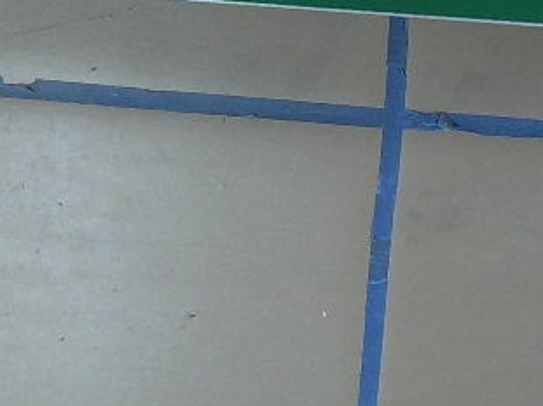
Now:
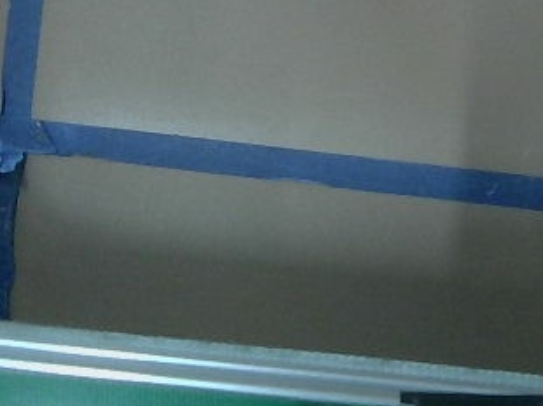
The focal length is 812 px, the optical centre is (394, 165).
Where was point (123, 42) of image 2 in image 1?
out of view
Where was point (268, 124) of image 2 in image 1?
out of view
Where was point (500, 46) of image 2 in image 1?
out of view
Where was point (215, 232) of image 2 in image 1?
out of view
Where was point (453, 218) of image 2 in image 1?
out of view
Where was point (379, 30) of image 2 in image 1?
out of view
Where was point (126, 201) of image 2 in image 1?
out of view
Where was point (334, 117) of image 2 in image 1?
out of view
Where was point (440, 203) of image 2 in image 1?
out of view
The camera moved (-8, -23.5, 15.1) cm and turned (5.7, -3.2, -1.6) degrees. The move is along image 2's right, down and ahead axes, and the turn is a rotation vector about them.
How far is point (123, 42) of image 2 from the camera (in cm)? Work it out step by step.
Match in image 1: out of view, so can't triangulate
Estimated depth ≈ 24.1 cm
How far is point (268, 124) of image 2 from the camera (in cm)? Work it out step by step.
Match in image 1: out of view, so can't triangulate
Estimated depth ≈ 24.1 cm
